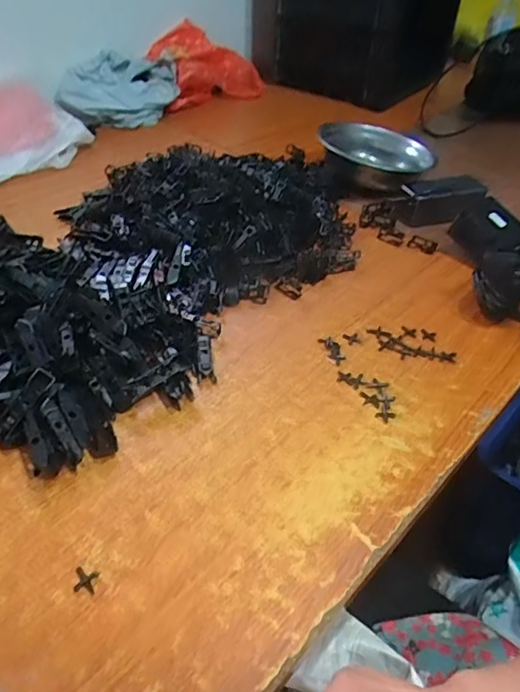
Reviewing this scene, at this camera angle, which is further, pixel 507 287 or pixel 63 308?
pixel 507 287

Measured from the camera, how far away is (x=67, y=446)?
1.431 ft

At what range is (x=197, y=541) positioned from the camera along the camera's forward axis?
0.402 m

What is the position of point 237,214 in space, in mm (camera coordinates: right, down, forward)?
(-30, -178, 683)

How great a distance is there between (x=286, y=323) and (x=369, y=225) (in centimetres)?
29.8

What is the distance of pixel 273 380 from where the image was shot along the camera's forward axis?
0.536 metres

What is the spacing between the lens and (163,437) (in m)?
0.475

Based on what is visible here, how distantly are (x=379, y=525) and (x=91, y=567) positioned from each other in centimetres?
22.9

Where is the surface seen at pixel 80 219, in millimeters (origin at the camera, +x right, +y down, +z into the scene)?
(-266, -188, 747)

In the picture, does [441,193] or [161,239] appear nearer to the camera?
[161,239]

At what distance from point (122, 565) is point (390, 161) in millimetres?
899

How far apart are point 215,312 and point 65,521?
0.960 ft

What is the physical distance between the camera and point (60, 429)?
0.443 m

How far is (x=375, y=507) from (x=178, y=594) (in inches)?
6.87

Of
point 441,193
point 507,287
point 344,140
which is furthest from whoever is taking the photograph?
point 344,140

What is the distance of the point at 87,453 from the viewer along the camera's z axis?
454mm

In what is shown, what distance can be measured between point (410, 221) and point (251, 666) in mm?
679

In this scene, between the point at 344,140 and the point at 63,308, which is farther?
the point at 344,140

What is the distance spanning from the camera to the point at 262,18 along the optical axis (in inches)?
53.18

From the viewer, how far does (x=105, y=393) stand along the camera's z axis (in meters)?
0.488

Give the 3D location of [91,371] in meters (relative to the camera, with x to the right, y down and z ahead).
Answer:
(-0.166, 0.025, 0.500)

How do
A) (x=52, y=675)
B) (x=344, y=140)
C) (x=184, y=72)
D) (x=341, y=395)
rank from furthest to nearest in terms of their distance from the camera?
(x=184, y=72)
(x=344, y=140)
(x=341, y=395)
(x=52, y=675)

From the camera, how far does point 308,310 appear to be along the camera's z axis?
2.052 ft
